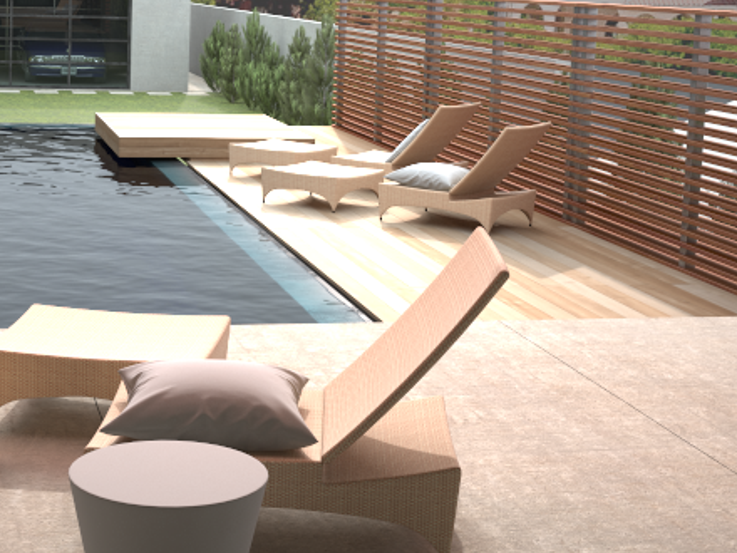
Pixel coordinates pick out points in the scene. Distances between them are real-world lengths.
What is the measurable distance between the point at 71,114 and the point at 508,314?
18.2 meters

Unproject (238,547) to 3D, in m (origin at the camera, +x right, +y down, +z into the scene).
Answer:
(-0.30, 0.62, 3.48)

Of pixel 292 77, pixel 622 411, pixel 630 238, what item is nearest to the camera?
pixel 622 411

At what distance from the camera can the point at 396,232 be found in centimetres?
1114

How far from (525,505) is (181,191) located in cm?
847

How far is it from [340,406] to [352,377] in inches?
6.9

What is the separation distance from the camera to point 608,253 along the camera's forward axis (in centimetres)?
1064

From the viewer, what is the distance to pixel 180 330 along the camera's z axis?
540 centimetres

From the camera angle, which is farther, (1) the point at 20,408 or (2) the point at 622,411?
(2) the point at 622,411

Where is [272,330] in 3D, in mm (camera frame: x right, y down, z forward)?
(-432, 241, 6638)

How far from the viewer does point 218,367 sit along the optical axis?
426 centimetres

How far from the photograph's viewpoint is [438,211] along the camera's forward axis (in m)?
12.2

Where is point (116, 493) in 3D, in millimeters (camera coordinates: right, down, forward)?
(-575, 492, 3386)

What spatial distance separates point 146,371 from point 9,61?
2780 centimetres

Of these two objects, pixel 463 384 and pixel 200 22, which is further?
pixel 200 22

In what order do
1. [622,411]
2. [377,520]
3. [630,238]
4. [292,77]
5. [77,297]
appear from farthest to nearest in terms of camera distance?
[292,77]
[630,238]
[77,297]
[622,411]
[377,520]

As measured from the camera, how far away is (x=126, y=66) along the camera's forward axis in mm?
31529

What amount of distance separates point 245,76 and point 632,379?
2193 centimetres

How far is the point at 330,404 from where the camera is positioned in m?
4.49

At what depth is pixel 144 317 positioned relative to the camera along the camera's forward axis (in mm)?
5559

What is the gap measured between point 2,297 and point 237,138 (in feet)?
21.7

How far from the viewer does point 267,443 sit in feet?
13.4
